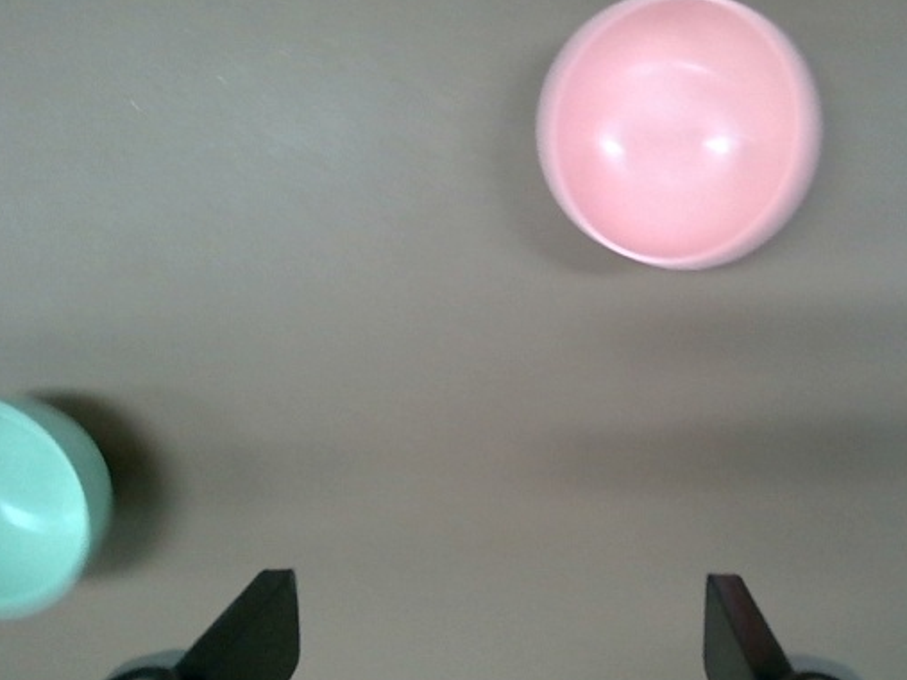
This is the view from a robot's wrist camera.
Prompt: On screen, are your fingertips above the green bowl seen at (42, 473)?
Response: No.

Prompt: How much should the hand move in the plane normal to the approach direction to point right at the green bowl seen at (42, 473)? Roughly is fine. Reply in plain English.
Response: Move the gripper 318 mm left and 60 mm down.

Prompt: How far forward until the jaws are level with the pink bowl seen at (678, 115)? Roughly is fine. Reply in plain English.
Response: Roughly 244 mm.

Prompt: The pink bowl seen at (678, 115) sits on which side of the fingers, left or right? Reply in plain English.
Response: The answer is right.

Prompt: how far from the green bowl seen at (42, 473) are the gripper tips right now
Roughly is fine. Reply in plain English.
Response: It measures 427 mm.

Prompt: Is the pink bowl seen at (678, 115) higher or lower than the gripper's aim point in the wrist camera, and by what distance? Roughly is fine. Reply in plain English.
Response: Approximately 157 mm up.

